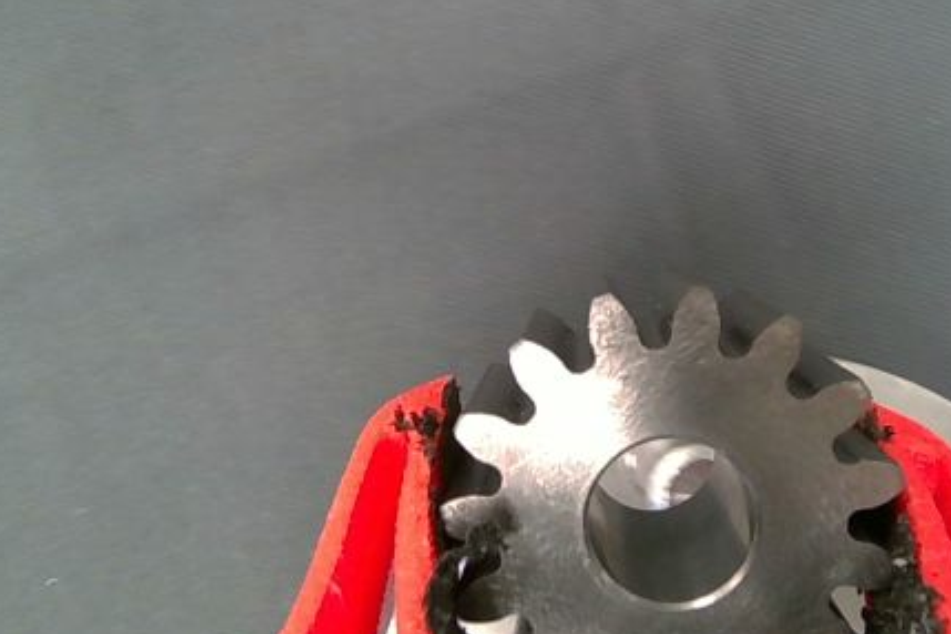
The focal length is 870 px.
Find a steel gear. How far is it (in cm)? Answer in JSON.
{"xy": [683, 475], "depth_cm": 9.2}
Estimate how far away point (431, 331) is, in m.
0.160
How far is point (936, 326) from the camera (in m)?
0.167
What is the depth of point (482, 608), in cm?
7.5
